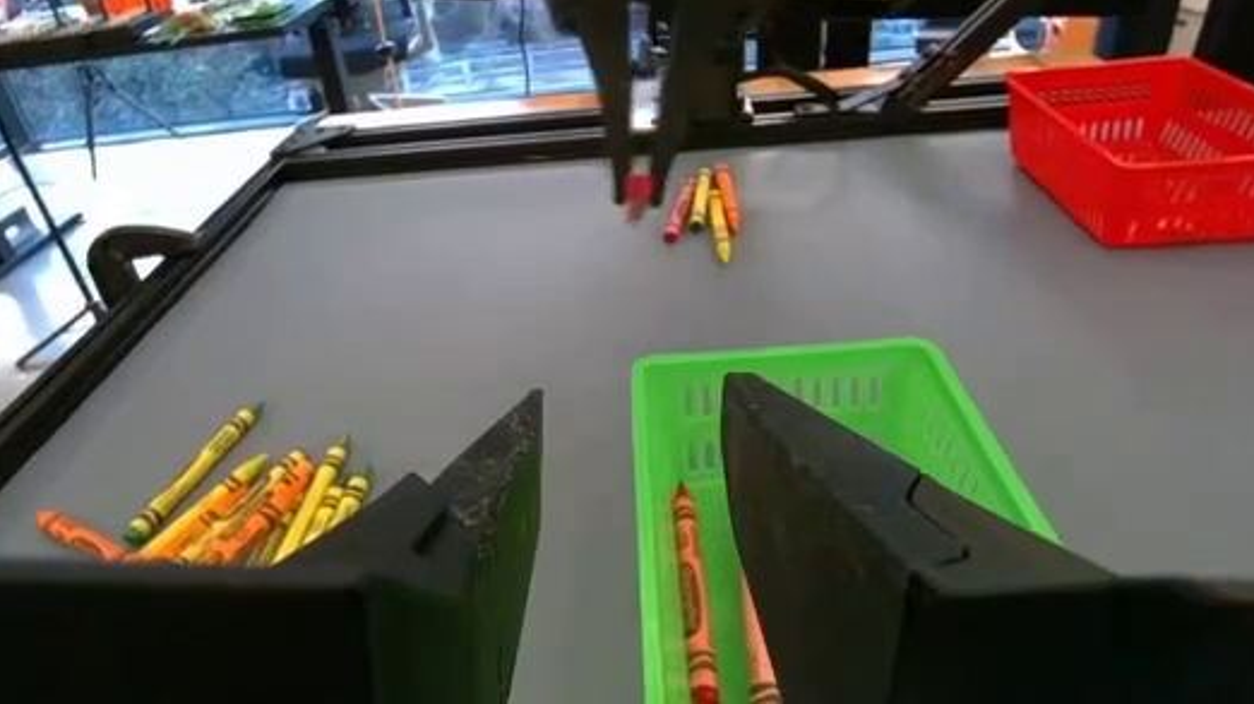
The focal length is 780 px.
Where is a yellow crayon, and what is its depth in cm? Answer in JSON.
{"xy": [142, 524], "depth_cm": 33.0}
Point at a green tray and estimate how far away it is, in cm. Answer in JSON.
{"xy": [885, 388], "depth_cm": 29.1}
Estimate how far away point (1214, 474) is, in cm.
29.0
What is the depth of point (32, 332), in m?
2.231
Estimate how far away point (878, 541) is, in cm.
6.2
